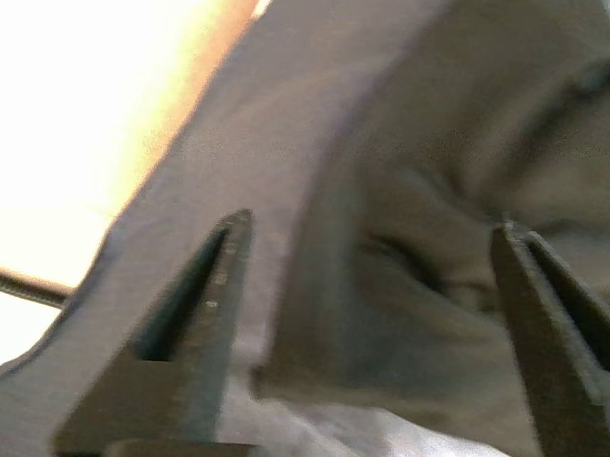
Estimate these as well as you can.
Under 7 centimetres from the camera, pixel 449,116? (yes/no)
no
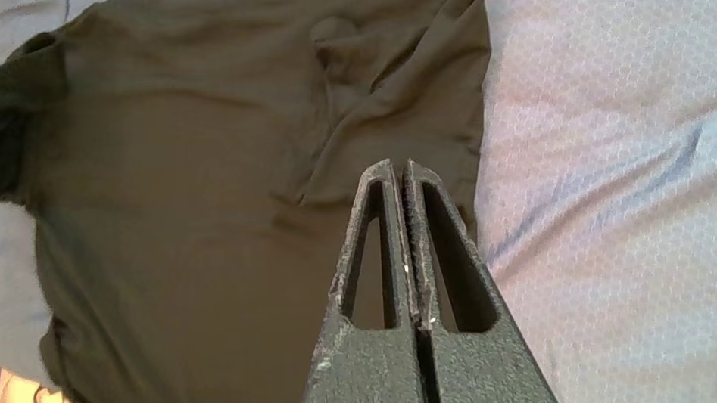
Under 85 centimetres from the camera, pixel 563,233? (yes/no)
yes
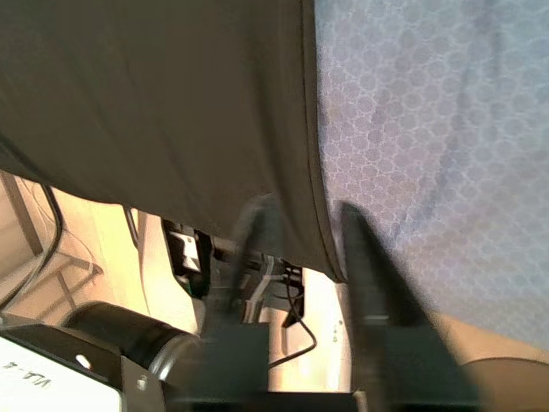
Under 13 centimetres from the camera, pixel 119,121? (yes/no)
no
